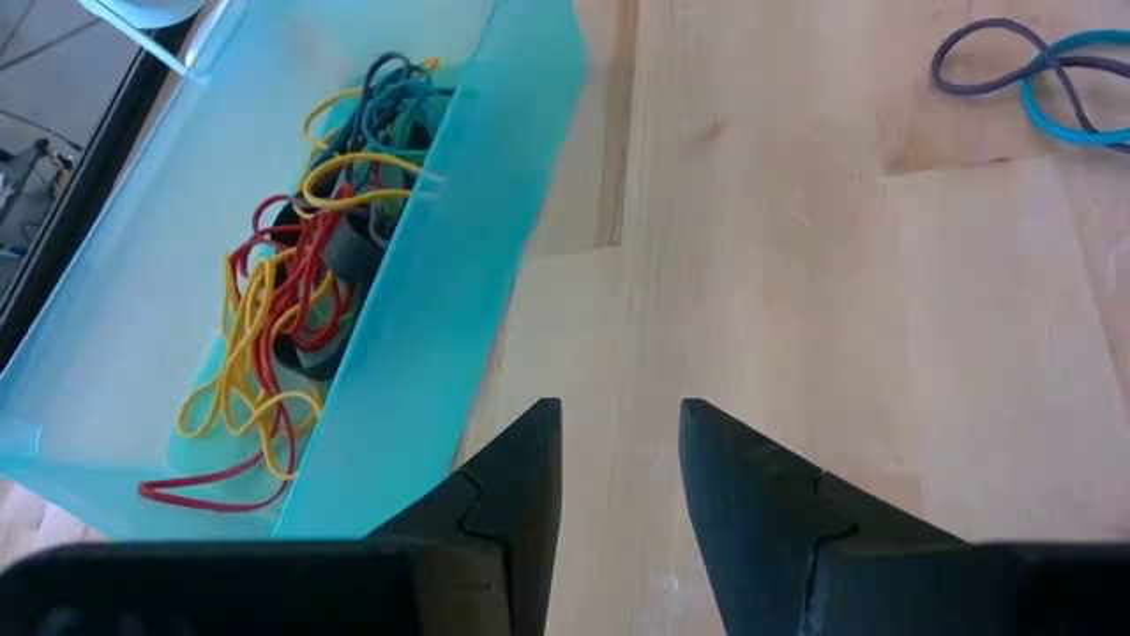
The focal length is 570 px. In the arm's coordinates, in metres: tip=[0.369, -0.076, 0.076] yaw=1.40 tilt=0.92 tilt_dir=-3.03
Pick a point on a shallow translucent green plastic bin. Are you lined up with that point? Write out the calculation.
Shallow translucent green plastic bin: at (112, 355)
Going straight down, the gripper lands at: (689, 501)
Offset right in the picture ≈ -0.320 m
Offset up in the picture ≈ 0.107 m
Picture right, in the arm's axes = (cos(yaw), sin(yaw)) = (cos(1.40), sin(1.40)) = (0.170, 0.985)
Picture up, in the arm's axes = (-sin(yaw), cos(yaw)) = (-0.985, 0.170)
Move = offset right · picture right + offset up · picture up = -0.320 · (0.170, 0.985) + 0.107 · (-0.985, 0.170) = (-0.160, -0.297) m
Target = tip + move = (0.369, -0.076) + (-0.160, -0.297) = (0.209, -0.373) m
Distance to move = √((-0.160)² + (-0.297)²) = 0.337 m
Lined up (within 0.02 m)? 0.337 ≥ 0.02, so no
